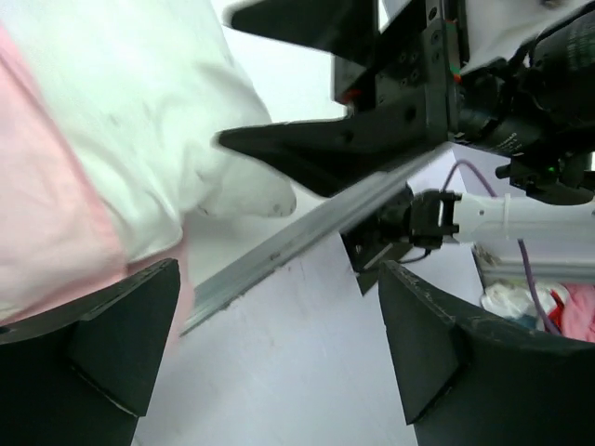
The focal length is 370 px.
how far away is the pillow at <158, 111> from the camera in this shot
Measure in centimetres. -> 24.3
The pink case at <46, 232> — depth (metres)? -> 0.213
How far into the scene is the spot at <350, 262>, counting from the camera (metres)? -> 0.602
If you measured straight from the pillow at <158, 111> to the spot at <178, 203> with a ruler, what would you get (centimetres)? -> 6.4
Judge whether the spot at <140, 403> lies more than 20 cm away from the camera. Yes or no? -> no
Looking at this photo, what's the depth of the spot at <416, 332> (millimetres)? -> 104
